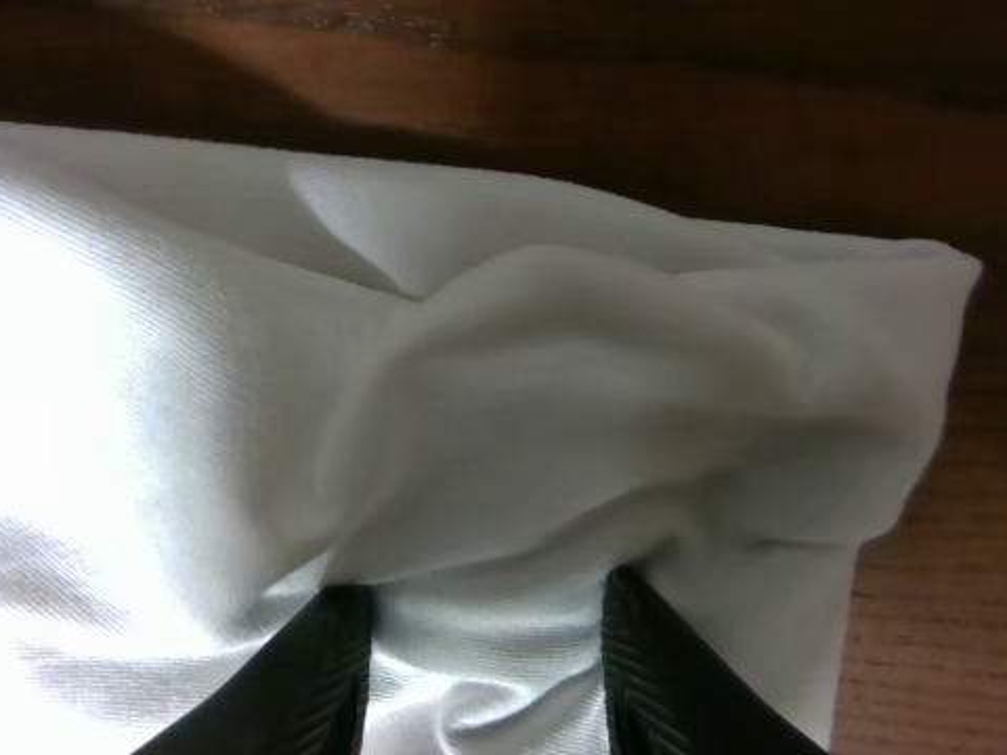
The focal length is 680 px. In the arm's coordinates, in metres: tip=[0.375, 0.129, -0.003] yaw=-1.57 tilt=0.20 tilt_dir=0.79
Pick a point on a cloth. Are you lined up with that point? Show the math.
Cloth: at (231, 376)
Spot straight below the gripper: (488, 619)
Gap right in the image ~ -0.032 m
Gap up in the image ~ 0.035 m
Image right, in the arm's axes = (cos(yaw), sin(yaw)) = (cos(-1.57), sin(-1.57)) = (0.001, -1.000)
Image up, in the arm's axes = (-sin(yaw), cos(yaw)) = (1.000, 0.001)
Move = gap right * image right + gap up * image up = -0.032 * (0.001, -1.000) + 0.035 * (1.000, 0.001) = (0.035, 0.032) m
New position = tip + move = (0.375, 0.129) + (0.035, 0.032) = (0.410, 0.161) m
Distance to move = sqrt(0.035**2 + 0.032**2) = 0.047 m
Lined up (within 0.02 m)? 0.047 >= 0.02, so no
